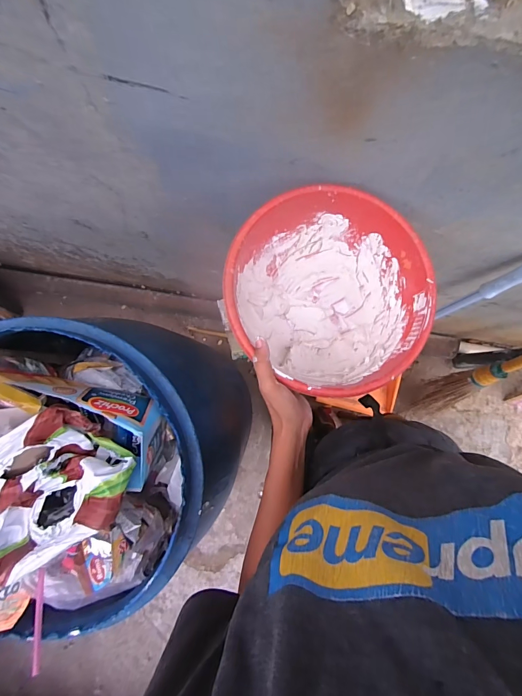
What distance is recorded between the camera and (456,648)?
163 millimetres

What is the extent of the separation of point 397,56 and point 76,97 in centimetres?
32.6

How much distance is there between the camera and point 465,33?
24.8cm

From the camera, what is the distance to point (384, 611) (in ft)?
0.63

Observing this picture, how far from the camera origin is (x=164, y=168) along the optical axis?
1.608ft

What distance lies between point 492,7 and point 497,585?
0.38 meters

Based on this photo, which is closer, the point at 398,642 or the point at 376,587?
the point at 398,642

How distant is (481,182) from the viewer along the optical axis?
1.314 ft

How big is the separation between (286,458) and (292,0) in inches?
15.92

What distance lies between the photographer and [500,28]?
246 millimetres

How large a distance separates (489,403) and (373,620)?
52.39 inches

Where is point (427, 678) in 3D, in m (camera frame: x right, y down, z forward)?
(0.077, 0.153, 0.160)

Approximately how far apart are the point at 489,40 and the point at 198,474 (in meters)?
0.50

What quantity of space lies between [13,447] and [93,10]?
16.05 inches

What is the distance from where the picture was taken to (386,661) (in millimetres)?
174

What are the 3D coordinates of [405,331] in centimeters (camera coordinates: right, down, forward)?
(18.9, -2.2, 45.2)

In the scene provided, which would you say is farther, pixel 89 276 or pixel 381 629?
pixel 89 276

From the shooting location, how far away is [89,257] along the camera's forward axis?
101.6 cm

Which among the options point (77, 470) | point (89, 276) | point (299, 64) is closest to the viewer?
point (299, 64)

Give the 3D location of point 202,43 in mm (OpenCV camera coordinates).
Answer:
(-49, -254, 289)

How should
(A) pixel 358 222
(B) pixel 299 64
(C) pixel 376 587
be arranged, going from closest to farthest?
(C) pixel 376 587
(B) pixel 299 64
(A) pixel 358 222

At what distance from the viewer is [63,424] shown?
396mm

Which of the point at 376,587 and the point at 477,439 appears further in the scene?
the point at 477,439
